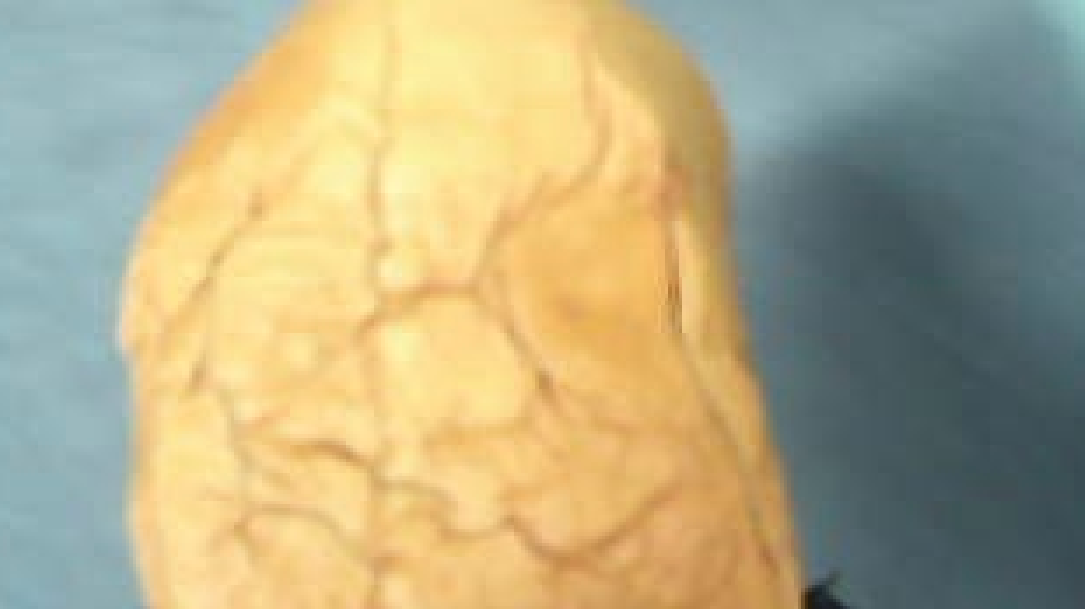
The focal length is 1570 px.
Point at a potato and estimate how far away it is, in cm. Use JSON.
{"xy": [460, 523], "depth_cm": 9.4}
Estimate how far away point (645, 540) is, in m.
0.097
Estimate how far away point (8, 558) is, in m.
0.233
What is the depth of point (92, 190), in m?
0.235
